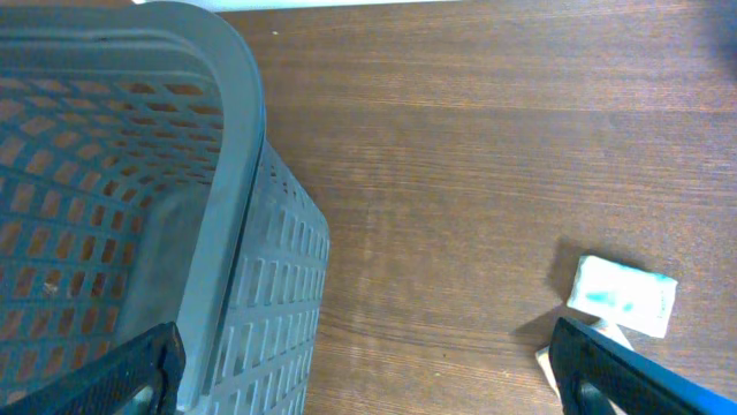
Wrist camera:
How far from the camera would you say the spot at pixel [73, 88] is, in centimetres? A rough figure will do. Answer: roughly 24 cm
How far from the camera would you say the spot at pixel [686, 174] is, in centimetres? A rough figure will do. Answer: roughly 37 cm
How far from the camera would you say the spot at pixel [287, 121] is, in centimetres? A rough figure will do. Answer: roughly 48 cm
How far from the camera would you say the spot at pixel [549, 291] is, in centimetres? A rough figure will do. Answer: roughly 37 cm
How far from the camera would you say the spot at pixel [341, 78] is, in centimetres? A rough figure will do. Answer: roughly 48 cm
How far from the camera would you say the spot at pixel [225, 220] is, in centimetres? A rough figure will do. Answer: roughly 15 cm
